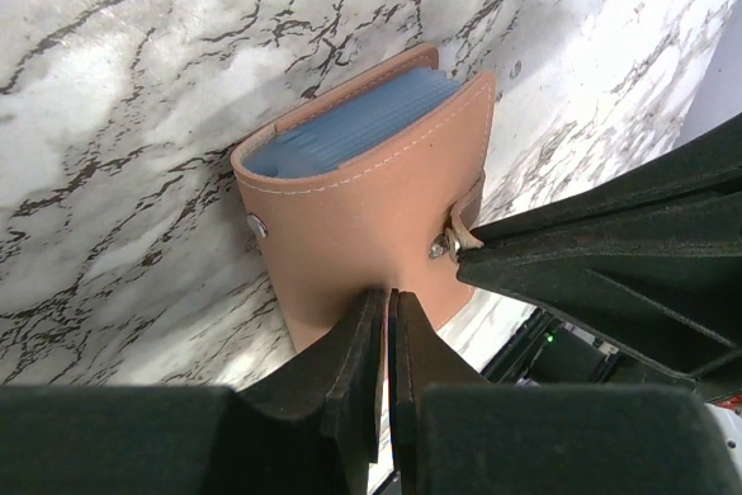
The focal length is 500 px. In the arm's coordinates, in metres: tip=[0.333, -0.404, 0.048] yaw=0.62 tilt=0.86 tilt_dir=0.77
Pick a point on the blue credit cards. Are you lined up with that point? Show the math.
Blue credit cards: at (354, 125)
Spot straight below the gripper: (323, 256)
Gap right in the image ≈ 0.006 m
Gap up in the image ≈ 0.051 m
Image right, in the arm's axes = (cos(yaw), sin(yaw)) = (cos(0.62), sin(0.62)) = (0.814, 0.581)
Image up, in the arm's axes = (-sin(yaw), cos(yaw)) = (-0.581, 0.814)
Move = gap right * image right + gap up * image up = 0.006 * (0.814, 0.581) + 0.051 * (-0.581, 0.814) = (-0.025, 0.045) m
Goal = tip + move = (0.333, -0.404) + (-0.025, 0.045) = (0.308, -0.359) m
Distance to move = sqrt((-0.025)^2 + 0.045^2) = 0.051 m
Lined up (within 0.02 m)? 0.051 >= 0.02, so no
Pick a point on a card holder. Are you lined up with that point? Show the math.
Card holder: at (368, 208)
Spot straight below the gripper: (323, 256)
Gap right in the image ≈ -0.004 m
Gap up in the image ≈ 0.039 m
Image right, in the arm's axes = (cos(yaw), sin(yaw)) = (cos(0.62), sin(0.62)) = (0.814, 0.581)
Image up, in the arm's axes = (-sin(yaw), cos(yaw)) = (-0.581, 0.814)
Move = gap right * image right + gap up * image up = -0.004 * (0.814, 0.581) + 0.039 * (-0.581, 0.814) = (-0.026, 0.029) m
Goal = tip + move = (0.333, -0.404) + (-0.026, 0.029) = (0.307, -0.375) m
Distance to move = sqrt((-0.026)^2 + 0.029^2) = 0.039 m
Lined up (within 0.02 m)? 0.039 >= 0.02, so no
